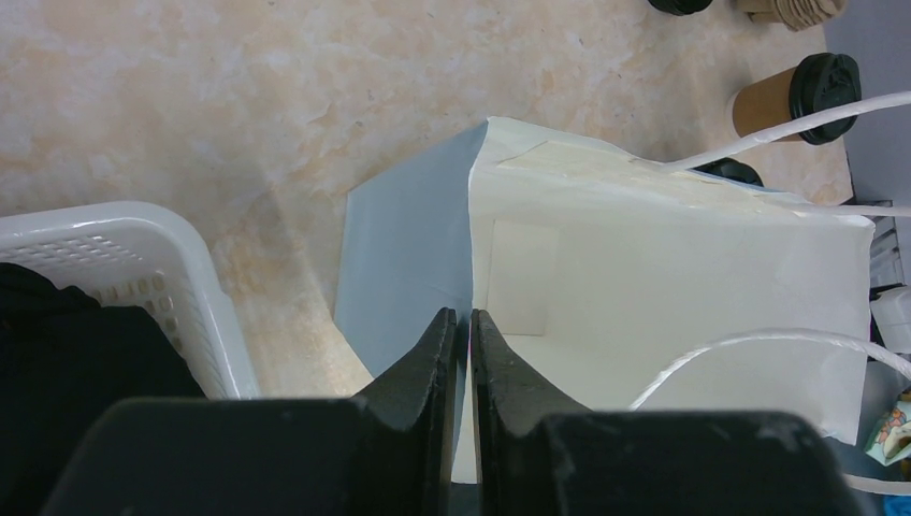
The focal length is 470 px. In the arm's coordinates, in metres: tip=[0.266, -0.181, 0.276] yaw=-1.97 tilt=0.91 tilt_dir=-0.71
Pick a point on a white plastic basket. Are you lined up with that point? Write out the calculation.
White plastic basket: pixel (121, 249)
Going straight down, the gripper lands at: (349, 275)
Gap right in the image ~ -0.146 m
Gap up in the image ~ 0.022 m
Image right, in the arm's axes = (cos(yaw), sin(yaw)) = (cos(-1.97), sin(-1.97)) = (-0.389, -0.921)
Image up, in the arm's axes = (-sin(yaw), cos(yaw)) = (0.921, -0.389)
Move = gap right * image right + gap up * image up = -0.146 * (-0.389, -0.921) + 0.022 * (0.921, -0.389) = (0.077, 0.126) m
New position = tip + move = (0.266, -0.181) + (0.077, 0.126) = (0.343, -0.055) m
Distance to move = sqrt(0.077**2 + 0.126**2) = 0.148 m
Lined up (within 0.02 m)? 0.148 >= 0.02, so no
